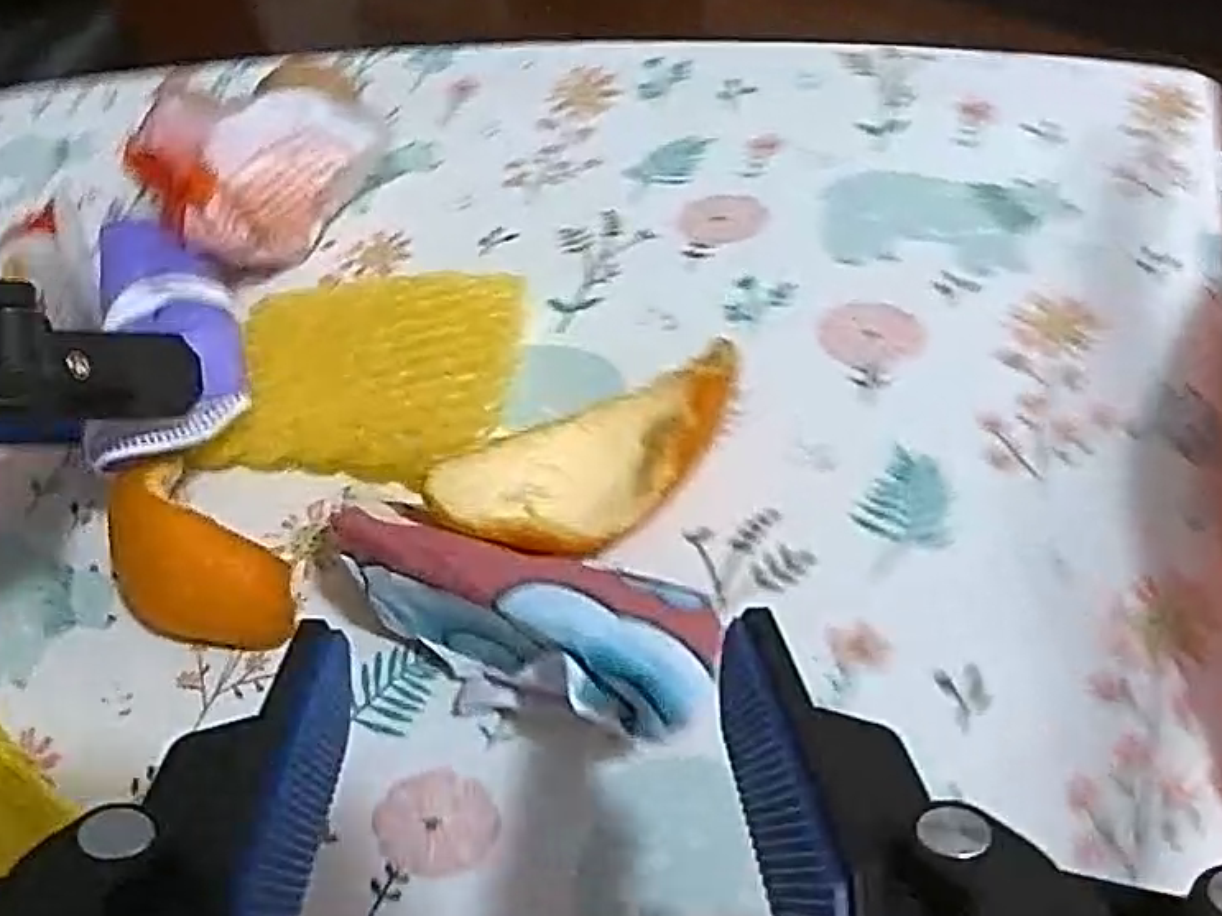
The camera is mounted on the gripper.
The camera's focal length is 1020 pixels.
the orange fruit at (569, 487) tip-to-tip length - 56 mm.
